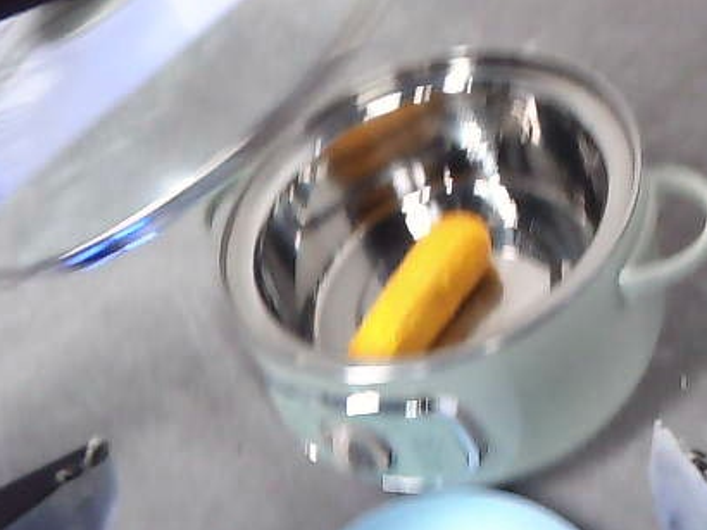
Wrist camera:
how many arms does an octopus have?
an octopus has eight arms.
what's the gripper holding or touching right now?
nothing that i can see
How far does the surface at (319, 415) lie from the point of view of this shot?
39.6 cm
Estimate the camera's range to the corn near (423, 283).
45.0 cm
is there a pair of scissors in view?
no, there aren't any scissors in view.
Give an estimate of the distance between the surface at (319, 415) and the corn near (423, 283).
10.3 cm
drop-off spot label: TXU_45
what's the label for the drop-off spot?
TXU_45
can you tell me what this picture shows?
a blurry view of a pale green pot with a shiny metal inside and a long yellow object in it, on a grey surface with what looks like a glass lid off to the upper left.
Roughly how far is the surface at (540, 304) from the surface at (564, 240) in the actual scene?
14.9 cm
